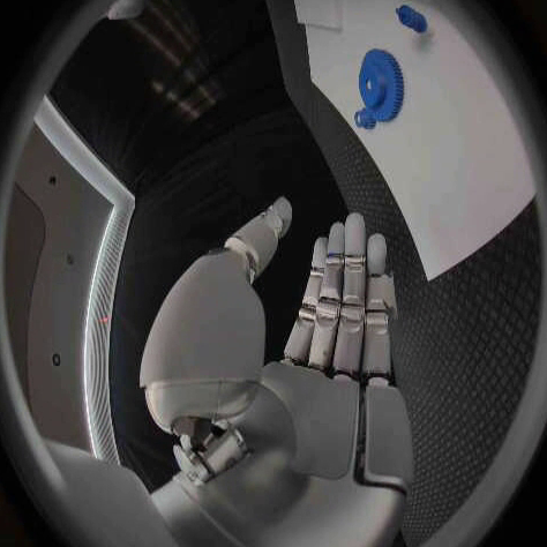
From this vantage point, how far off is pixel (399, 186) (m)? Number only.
0.130
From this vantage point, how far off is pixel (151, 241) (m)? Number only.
1.048
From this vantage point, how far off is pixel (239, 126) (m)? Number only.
1.131
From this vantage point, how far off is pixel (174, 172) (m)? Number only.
1.186
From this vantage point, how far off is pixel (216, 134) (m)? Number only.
1.156
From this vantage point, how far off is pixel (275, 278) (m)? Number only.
0.702
